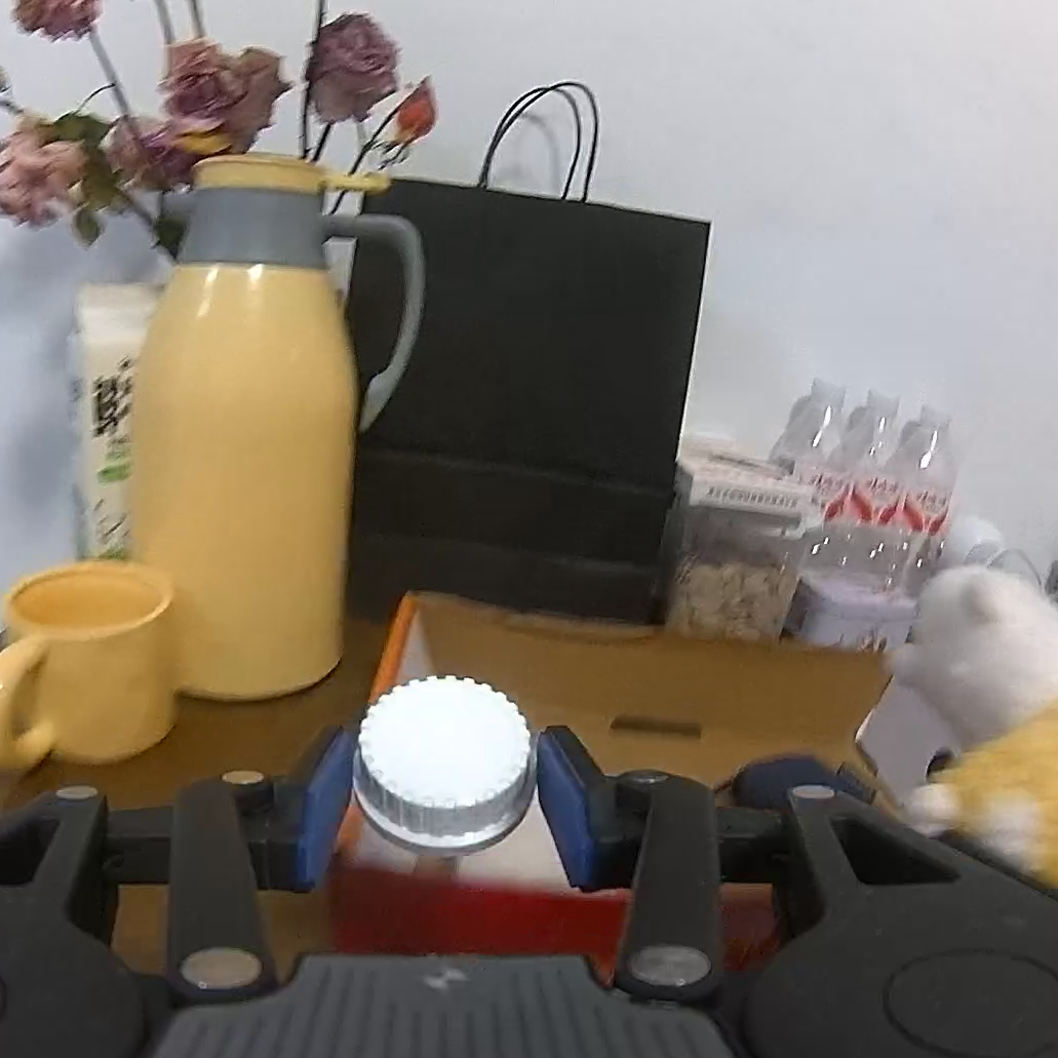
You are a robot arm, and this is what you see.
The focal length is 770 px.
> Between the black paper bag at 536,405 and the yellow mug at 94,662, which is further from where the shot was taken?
The black paper bag.
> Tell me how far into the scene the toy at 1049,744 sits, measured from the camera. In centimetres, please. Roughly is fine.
~14 centimetres.
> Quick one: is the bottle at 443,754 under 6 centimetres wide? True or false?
True.
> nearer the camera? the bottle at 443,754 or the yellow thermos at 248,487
The bottle.
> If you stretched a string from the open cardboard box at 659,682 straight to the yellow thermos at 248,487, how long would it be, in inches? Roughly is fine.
~10 inches.
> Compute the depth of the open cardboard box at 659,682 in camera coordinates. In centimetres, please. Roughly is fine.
~43 centimetres.
